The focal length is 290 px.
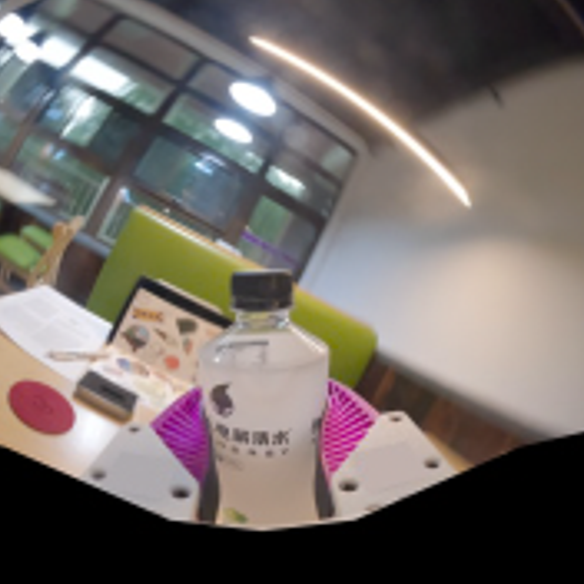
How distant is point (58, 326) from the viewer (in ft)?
1.368

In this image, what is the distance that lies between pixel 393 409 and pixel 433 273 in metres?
0.680

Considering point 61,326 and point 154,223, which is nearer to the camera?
point 61,326

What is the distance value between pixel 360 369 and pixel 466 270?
68.8 centimetres

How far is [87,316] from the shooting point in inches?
21.59

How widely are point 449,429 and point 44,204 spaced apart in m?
2.902

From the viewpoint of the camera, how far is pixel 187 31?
64.56 inches

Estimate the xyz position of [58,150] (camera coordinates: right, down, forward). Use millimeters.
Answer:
(-1923, -1138, 1580)

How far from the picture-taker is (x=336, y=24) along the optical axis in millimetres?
1402

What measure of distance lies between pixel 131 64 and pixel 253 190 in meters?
1.681

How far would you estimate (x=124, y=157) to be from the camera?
1.859m

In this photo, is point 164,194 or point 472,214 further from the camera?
point 164,194

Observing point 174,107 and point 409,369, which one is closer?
point 409,369

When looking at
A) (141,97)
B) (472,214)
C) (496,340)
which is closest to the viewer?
(496,340)

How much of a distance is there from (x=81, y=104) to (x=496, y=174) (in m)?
3.039

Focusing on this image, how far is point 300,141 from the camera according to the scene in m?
2.362

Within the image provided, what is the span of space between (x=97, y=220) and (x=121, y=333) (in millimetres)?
1936

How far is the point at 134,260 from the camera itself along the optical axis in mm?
999

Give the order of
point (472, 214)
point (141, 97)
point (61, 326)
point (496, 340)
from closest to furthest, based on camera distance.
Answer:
point (61, 326) → point (496, 340) → point (472, 214) → point (141, 97)

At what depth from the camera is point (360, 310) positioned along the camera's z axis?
5.642ft

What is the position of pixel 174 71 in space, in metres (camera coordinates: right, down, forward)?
(-0.969, -1.878, 1.782)

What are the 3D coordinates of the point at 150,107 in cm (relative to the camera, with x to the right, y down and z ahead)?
(-114.3, -151.5, 182.8)

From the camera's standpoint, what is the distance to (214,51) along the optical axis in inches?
70.60
